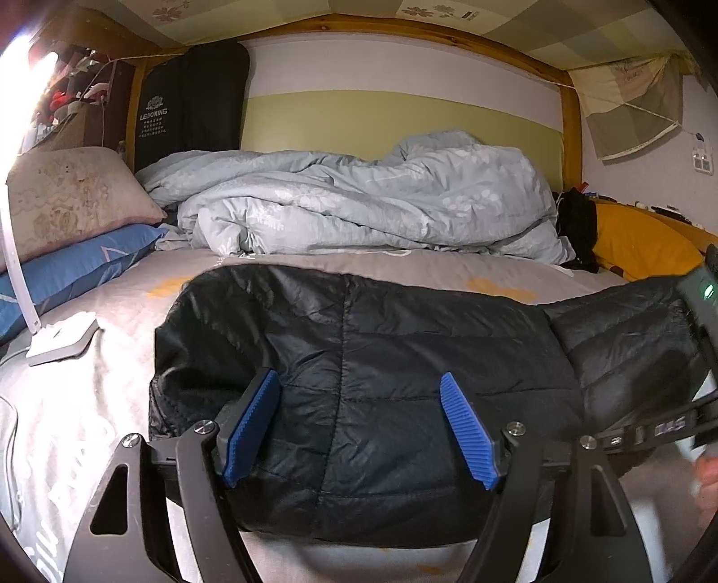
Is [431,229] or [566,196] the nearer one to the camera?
[431,229]

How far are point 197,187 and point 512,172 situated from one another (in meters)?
0.867

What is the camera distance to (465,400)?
92 millimetres

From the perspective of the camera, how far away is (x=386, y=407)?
0.124 metres

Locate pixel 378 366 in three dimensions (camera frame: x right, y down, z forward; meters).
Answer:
(0.011, 0.035, 0.144)

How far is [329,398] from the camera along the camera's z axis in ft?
0.416

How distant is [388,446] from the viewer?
0.353 feet

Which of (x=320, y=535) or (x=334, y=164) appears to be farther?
(x=334, y=164)

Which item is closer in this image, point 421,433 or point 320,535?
point 320,535

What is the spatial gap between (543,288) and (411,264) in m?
0.284

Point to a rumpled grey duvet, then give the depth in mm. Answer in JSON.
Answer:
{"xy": [368, 206], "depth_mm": 608}

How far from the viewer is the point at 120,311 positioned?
323 mm

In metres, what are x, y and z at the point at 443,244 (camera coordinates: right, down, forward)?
(0.212, -0.135, 0.649)

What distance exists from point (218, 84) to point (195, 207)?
1.911 ft

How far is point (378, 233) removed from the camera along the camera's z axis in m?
0.623

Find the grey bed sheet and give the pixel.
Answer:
(112, 323)

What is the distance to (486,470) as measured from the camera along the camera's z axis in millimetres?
62

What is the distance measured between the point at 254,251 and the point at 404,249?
1.199 feet

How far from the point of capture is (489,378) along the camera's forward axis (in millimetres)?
144
